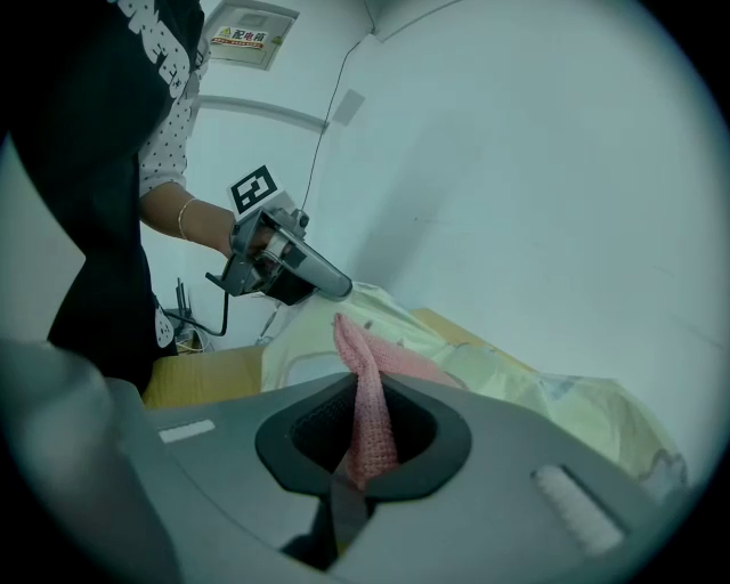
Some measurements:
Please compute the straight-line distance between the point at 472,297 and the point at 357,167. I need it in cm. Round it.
~73 centimetres.
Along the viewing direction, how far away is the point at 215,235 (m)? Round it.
~0.19 metres.
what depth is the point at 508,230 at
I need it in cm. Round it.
~31 centimetres.
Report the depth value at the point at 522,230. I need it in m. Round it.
~0.28 metres.
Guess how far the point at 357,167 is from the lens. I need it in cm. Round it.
~70 centimetres.
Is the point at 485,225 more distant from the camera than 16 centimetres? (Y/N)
Y.
